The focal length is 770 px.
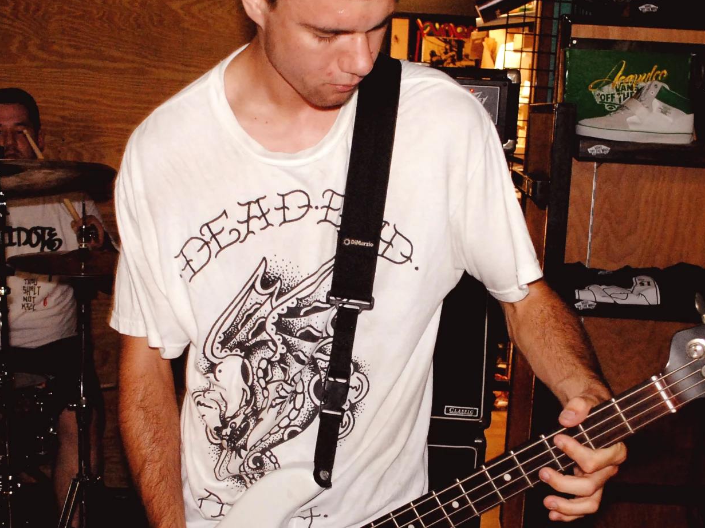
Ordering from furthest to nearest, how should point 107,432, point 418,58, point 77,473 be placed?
point 418,58
point 107,432
point 77,473

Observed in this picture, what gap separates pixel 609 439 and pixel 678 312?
166 centimetres

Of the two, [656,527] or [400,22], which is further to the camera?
[400,22]

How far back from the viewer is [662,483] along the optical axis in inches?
111

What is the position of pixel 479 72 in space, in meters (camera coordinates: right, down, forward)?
(0.42, -0.63, 2.64)

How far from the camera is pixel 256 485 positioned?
1342 millimetres

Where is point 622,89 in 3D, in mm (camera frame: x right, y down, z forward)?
(981, -627, 2899)

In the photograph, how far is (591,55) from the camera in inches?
114

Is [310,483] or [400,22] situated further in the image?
[400,22]

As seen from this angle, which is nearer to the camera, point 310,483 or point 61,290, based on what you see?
point 310,483

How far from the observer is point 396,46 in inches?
300

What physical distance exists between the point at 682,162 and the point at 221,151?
1.88 meters

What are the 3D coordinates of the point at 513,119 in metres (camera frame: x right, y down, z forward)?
(0.54, -0.48, 2.69)

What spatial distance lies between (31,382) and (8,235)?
0.73 m

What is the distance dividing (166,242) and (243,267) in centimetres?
15

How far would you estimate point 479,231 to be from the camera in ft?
4.52

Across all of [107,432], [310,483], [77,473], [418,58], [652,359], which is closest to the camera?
[310,483]

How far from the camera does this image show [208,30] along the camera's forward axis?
377 cm

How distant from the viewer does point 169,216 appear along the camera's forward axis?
1.40 meters

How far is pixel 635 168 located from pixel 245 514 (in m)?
2.11

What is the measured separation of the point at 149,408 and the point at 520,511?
1.96 m

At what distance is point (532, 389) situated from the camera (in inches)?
109

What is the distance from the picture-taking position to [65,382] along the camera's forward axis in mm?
3183
